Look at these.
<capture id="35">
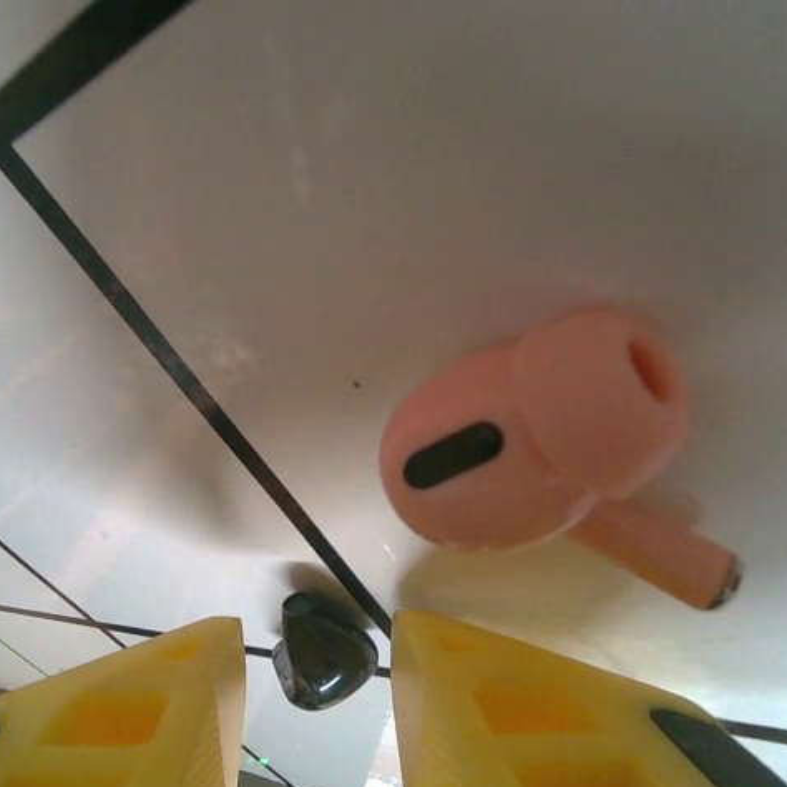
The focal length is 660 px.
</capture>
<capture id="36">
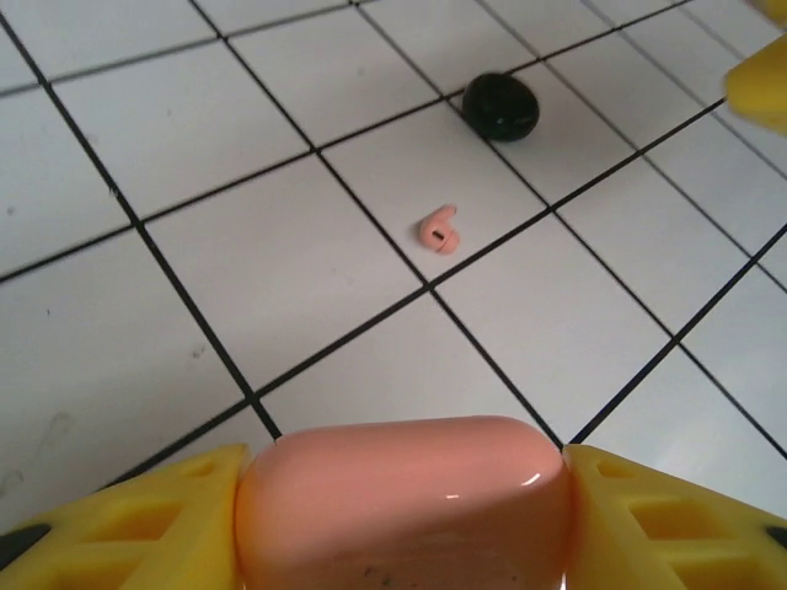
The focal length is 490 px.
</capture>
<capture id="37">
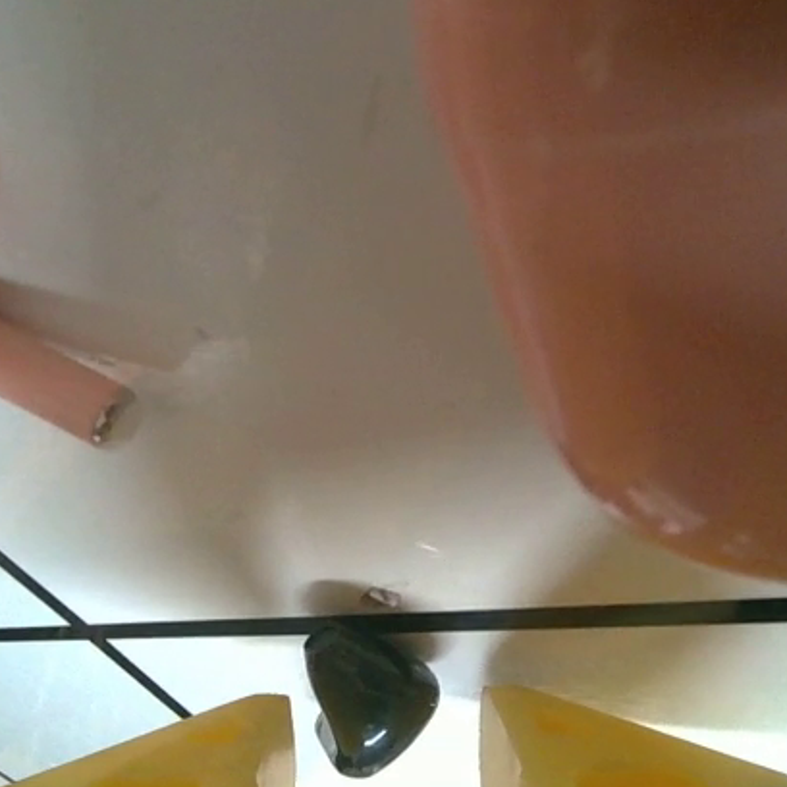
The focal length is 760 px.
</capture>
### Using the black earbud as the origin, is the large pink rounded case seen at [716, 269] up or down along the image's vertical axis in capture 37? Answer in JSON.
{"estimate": "up"}

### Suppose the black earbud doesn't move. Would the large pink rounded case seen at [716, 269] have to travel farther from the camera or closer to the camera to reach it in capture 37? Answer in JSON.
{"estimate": "farther"}

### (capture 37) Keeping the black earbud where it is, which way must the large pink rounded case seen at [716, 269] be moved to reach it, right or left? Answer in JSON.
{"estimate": "left"}

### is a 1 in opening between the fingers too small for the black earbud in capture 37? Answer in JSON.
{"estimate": false}

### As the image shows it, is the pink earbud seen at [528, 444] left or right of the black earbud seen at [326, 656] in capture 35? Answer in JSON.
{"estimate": "right"}

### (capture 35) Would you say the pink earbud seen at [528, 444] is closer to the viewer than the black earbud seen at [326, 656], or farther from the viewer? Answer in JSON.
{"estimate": "closer"}

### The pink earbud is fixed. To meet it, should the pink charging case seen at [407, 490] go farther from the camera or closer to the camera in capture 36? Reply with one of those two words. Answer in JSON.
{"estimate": "farther"}

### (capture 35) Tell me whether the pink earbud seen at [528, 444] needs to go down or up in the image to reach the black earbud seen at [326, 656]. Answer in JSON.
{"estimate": "down"}

